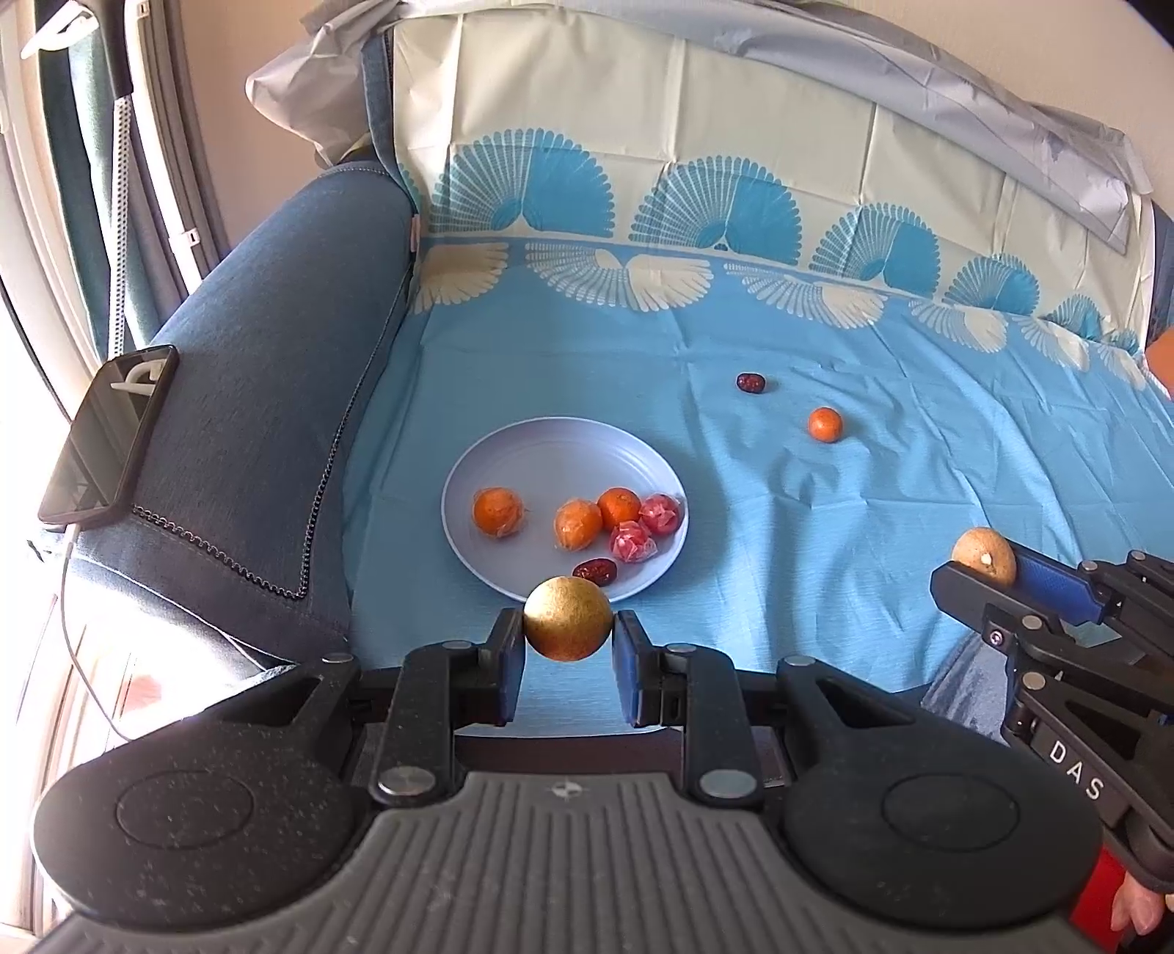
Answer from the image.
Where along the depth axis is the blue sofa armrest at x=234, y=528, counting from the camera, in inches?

The camera is 11.3 inches from the blue sofa armrest at x=234, y=528.

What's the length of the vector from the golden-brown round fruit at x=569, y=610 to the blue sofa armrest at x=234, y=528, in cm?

25.2 centimetres or so.

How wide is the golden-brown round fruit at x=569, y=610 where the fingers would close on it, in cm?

About 2.3 centimetres.

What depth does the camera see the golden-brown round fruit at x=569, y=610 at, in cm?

About 13.8 centimetres from the camera.

